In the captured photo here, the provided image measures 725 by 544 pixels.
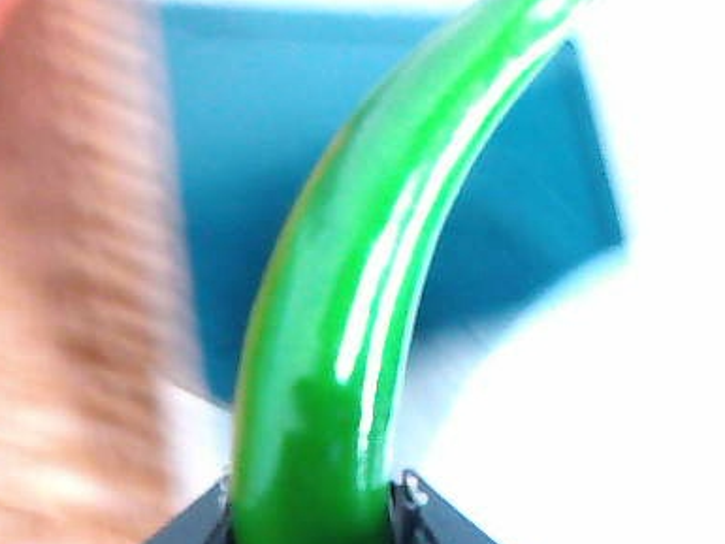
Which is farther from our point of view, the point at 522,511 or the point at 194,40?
the point at 522,511

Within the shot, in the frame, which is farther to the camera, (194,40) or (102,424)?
(194,40)

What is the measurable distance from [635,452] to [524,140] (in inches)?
6.48

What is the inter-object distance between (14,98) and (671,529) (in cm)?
36.2

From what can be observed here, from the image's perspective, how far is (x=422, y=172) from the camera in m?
0.113

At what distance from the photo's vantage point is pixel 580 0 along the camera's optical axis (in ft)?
0.423

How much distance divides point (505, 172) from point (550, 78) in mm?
67

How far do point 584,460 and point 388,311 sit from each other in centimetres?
32.9

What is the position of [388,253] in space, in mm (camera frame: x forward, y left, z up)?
(109, -3, 2)

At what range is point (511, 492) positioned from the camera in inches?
15.01

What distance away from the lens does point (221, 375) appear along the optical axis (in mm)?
312

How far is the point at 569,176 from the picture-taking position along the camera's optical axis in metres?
0.441

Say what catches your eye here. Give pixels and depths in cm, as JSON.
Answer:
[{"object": "pepper", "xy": [356, 326], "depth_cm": 10.6}]

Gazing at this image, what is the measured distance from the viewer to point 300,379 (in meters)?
0.104

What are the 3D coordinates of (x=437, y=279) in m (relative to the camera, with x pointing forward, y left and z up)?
(0.379, -0.033, -0.003)

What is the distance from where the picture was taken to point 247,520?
106 millimetres

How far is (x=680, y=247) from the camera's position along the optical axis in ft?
1.585
